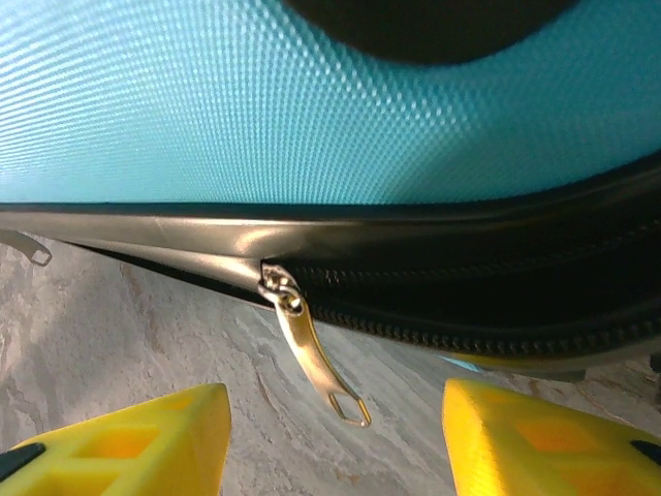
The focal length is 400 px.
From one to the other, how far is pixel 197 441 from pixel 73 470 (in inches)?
0.84

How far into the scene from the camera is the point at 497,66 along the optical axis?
47 millimetres

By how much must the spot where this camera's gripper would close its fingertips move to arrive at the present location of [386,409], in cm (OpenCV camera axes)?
(2.4, 3.8, 9.0)

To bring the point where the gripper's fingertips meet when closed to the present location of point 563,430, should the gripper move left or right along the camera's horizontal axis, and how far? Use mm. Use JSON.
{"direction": "right", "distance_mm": 40}

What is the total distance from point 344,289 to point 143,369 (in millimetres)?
224

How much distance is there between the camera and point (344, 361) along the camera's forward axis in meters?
0.20

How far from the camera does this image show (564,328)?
69 millimetres

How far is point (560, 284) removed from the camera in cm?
7.0

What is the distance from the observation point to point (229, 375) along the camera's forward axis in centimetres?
22.7

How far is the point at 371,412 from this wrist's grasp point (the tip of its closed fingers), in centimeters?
10.2

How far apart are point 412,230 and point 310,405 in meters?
0.16

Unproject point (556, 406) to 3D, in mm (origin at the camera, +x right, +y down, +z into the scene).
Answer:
(42, 30, 75)

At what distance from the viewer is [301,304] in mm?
82

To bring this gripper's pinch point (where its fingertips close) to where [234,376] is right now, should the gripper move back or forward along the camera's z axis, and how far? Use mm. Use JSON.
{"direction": "forward", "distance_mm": 132}

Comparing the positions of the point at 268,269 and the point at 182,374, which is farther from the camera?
the point at 182,374

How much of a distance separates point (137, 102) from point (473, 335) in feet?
0.23

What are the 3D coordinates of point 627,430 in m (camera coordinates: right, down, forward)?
(0.049, 0.030, 0.066)

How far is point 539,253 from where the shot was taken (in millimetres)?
67

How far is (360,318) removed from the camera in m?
0.08

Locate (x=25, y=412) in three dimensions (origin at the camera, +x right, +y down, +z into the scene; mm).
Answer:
(-223, 119, 290)

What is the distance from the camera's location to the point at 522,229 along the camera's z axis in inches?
2.49

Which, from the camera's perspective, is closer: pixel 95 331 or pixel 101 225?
pixel 101 225

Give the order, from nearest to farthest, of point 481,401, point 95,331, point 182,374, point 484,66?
point 484,66, point 481,401, point 182,374, point 95,331

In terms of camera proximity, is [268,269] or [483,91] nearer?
[483,91]

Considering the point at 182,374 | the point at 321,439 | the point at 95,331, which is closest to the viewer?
the point at 321,439

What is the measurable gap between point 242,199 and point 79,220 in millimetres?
52
